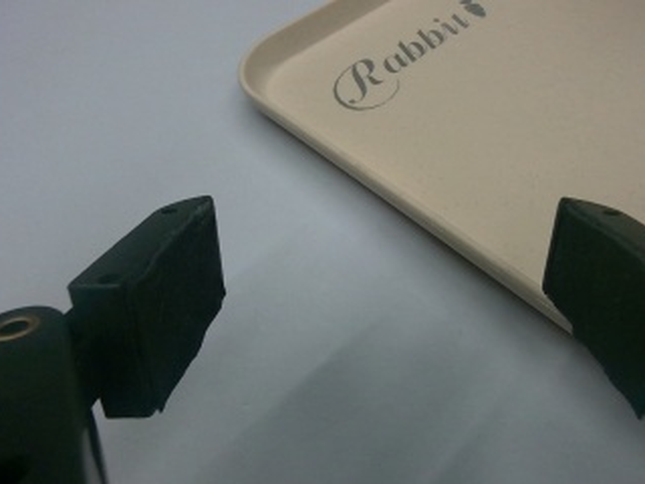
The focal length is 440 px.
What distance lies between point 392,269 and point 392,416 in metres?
0.05

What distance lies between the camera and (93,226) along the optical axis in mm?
174

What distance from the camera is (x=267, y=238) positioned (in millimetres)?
156

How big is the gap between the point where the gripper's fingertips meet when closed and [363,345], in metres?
0.04

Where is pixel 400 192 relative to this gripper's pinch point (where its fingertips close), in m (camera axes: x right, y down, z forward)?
(0.013, -0.012, 0.036)

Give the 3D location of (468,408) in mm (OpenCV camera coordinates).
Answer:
(38, 44, 112)

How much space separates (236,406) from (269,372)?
12mm

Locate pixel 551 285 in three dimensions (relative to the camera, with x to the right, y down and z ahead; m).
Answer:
(0.053, 0.010, 0.097)

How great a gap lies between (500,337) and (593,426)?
0.03 metres

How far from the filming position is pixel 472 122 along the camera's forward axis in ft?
0.56

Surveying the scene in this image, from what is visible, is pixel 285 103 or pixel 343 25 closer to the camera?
pixel 285 103

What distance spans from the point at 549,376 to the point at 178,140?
169 millimetres

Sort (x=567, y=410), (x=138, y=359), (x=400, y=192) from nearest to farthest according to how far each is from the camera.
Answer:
(x=138, y=359)
(x=567, y=410)
(x=400, y=192)

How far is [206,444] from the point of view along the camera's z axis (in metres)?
0.12

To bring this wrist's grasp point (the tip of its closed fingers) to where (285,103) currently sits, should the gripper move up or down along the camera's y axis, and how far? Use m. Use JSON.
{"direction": "up", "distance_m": 0.056}

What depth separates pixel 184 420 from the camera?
4.87 inches

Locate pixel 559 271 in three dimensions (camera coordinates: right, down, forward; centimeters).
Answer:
(5.3, 0.7, 9.4)

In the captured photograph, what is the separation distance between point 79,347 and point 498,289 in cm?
10.9

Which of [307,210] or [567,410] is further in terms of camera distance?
[307,210]

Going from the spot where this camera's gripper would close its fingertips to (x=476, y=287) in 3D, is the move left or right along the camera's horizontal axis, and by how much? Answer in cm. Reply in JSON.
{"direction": "right", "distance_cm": 3.4}

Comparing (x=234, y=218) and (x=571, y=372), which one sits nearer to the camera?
(x=571, y=372)

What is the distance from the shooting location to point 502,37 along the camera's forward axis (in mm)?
199

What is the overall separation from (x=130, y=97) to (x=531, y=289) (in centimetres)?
20.3

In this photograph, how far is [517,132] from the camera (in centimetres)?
16.3

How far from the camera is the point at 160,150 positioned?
194mm

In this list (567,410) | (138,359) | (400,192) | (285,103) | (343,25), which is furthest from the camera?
(343,25)

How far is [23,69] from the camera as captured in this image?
0.833 ft
